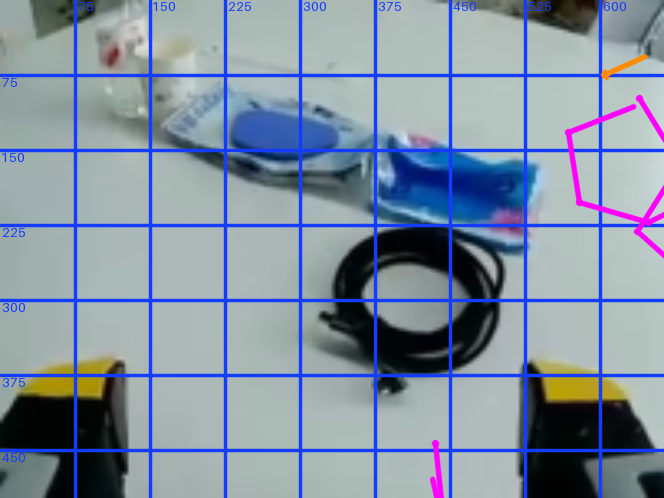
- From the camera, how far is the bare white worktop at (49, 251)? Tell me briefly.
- That's 28.7 centimetres.
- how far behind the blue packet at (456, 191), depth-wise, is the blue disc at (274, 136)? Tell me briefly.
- By about 5.4 centimetres.
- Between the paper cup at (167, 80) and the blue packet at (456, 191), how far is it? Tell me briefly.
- About 29.9 centimetres, straight-line.
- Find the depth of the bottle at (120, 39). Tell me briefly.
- Estimated at 37.1 centimetres.
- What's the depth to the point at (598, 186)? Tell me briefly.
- It's about 37.3 centimetres away.
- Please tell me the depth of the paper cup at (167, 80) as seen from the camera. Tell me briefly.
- Close to 38.1 centimetres.
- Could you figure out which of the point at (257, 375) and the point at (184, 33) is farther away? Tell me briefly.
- The point at (184, 33) is farther.
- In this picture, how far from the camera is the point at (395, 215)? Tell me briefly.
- About 33.1 centimetres from the camera.
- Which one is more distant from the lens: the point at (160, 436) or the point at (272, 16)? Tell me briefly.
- My answer is the point at (272, 16).
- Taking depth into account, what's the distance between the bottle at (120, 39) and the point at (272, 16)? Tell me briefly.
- 46.9 centimetres
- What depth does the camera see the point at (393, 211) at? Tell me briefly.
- Approximately 33.2 centimetres.
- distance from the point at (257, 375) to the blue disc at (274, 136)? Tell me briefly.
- Approximately 24.2 centimetres.
